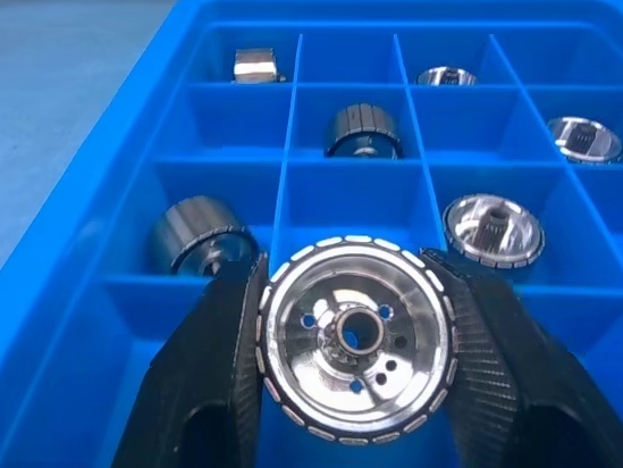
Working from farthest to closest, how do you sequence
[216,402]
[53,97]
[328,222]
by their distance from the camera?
[53,97] → [328,222] → [216,402]

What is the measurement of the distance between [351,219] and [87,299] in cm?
10.1

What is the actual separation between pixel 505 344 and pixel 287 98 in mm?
159

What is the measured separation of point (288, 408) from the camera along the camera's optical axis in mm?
83

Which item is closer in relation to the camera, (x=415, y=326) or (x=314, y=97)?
(x=415, y=326)

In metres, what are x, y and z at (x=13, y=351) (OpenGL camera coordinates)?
(-0.062, -0.025, -0.090)

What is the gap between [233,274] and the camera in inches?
3.49

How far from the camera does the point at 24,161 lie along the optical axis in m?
0.235

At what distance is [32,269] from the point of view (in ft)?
0.343

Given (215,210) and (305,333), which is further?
(215,210)

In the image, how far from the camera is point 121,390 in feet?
0.437

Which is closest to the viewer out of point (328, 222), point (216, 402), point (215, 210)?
point (216, 402)

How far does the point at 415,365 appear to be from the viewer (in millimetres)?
86

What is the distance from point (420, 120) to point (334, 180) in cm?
6.2

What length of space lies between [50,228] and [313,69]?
159 mm

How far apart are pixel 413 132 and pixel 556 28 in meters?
0.109

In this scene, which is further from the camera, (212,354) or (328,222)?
(328,222)

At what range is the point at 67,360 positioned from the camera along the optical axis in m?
0.107

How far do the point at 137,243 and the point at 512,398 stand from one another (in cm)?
12.5

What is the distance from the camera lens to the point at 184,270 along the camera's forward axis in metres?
0.145

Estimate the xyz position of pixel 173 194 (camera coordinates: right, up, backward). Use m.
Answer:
(-0.054, 0.015, -0.171)

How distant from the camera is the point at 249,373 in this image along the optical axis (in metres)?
0.074

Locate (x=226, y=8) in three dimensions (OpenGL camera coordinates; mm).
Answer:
(-43, 114, -221)
